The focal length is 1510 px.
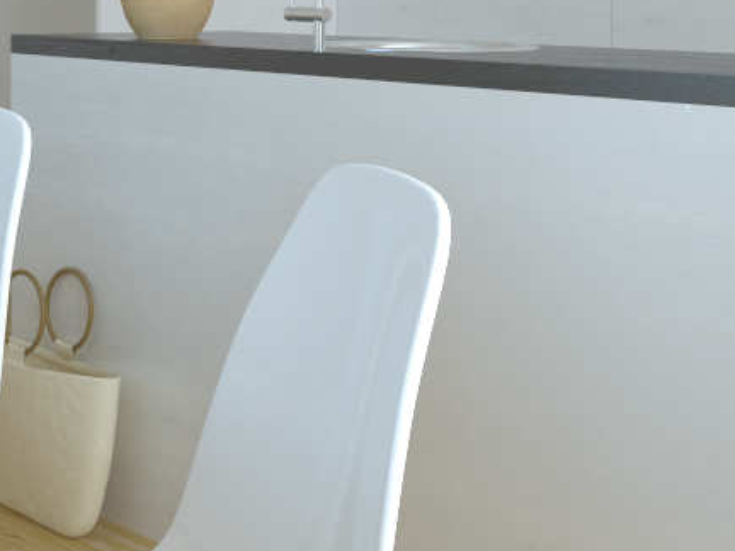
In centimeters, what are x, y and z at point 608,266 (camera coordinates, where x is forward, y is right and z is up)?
(210, 33, 2)

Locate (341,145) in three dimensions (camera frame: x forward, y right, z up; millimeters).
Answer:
(2436, -43, 210)

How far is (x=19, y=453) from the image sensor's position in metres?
2.97

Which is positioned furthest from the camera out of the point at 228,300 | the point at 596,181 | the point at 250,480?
the point at 228,300

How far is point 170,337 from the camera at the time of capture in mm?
2824

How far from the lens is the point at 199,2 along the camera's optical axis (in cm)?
292

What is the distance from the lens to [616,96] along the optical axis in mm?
2046

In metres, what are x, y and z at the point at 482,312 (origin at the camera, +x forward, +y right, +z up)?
(2.27, 0.17, -0.05)

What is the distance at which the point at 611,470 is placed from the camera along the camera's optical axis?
2.14 m

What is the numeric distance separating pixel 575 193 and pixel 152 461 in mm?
1155

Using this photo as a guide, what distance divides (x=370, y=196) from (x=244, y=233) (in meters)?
1.33

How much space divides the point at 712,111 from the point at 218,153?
1.00 metres

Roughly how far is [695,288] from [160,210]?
1144mm

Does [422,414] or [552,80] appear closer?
[552,80]

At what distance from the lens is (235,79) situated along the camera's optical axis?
2.60 metres

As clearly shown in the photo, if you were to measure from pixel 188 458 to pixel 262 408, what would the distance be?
1.43 metres

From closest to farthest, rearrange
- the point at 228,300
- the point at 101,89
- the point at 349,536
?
the point at 349,536 → the point at 228,300 → the point at 101,89

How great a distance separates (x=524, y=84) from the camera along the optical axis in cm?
216

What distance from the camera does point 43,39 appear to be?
3.02 metres

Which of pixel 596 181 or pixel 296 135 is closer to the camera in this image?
pixel 596 181

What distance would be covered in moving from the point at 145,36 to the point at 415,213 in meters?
1.83

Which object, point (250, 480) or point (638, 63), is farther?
point (638, 63)

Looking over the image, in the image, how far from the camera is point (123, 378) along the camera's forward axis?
295 cm
